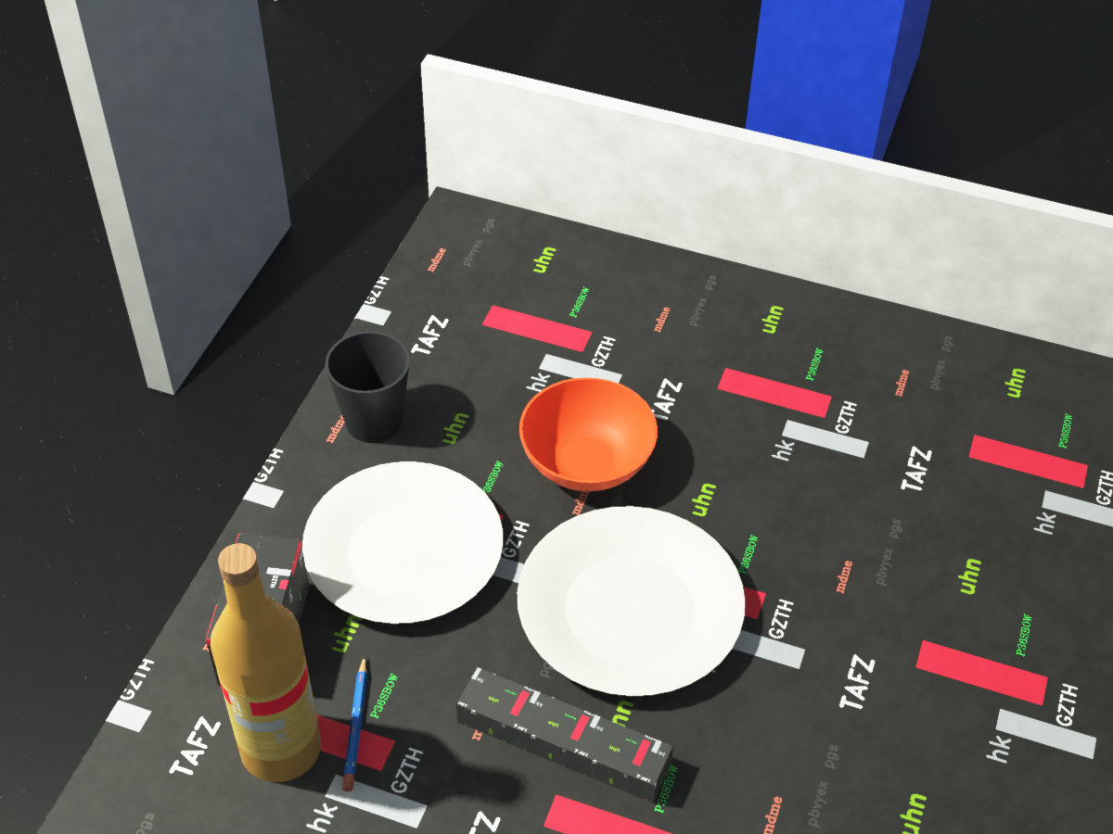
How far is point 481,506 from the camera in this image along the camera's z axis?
5.541ft

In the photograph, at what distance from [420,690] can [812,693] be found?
1.242 ft

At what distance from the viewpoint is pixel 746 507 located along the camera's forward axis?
5.635 ft

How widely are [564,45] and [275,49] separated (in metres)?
0.660

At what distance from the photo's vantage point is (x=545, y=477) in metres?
1.740

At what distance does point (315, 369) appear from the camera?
3.065m

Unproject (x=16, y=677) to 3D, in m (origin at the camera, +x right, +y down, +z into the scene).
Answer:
(-0.872, 0.421, 2.618)

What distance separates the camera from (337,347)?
1.731 metres

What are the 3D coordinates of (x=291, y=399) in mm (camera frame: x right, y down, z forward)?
(-492, -32, 3014)

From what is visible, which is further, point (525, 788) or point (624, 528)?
point (624, 528)

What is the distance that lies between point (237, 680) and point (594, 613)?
398 mm

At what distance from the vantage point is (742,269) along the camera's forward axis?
1.953m

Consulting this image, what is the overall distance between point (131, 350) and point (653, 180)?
150.5 cm

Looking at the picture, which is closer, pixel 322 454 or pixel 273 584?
pixel 273 584

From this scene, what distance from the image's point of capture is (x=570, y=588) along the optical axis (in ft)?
5.386

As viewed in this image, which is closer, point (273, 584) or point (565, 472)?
point (273, 584)

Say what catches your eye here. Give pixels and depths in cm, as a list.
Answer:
- plate (631, 600): 163.3 cm
- pencil (355, 727): 152.8 cm

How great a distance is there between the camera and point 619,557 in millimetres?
1668
